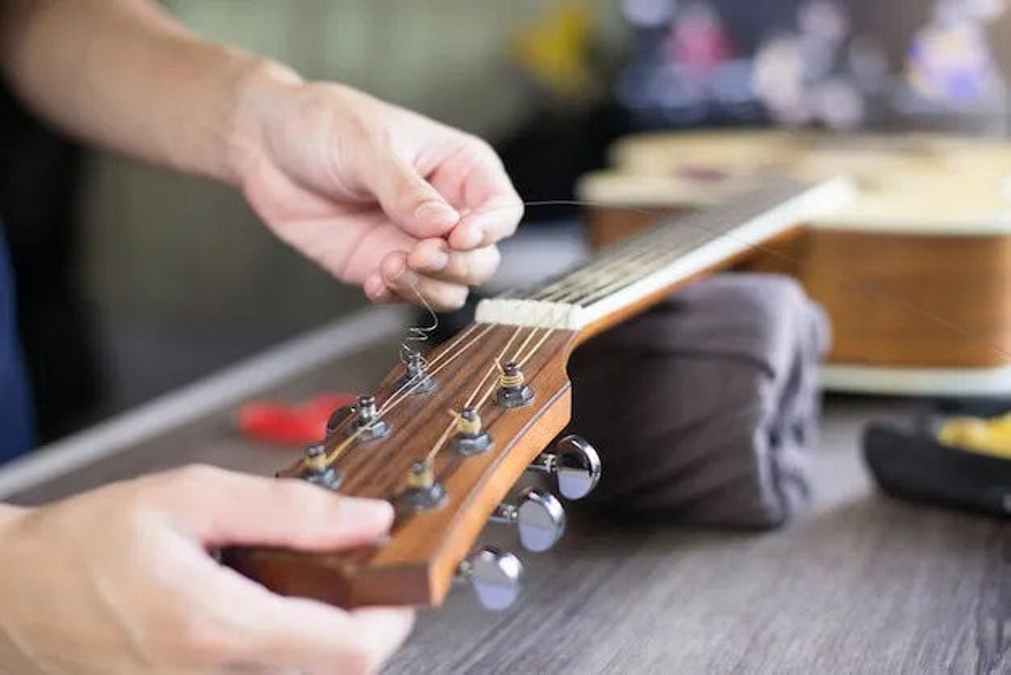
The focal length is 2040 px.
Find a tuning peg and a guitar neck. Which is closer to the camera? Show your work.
Tuning peg: at (533, 519), depth ≈ 87.5 cm
Guitar neck: at (666, 257), depth ≈ 118.2 cm
Comparison: 87.5 < 118.2
Closer to the camera: tuning peg
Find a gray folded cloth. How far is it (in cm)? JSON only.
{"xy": [708, 402], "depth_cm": 115.9}
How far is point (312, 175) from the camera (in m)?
1.152
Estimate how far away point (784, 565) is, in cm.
113.3
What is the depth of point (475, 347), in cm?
101.1
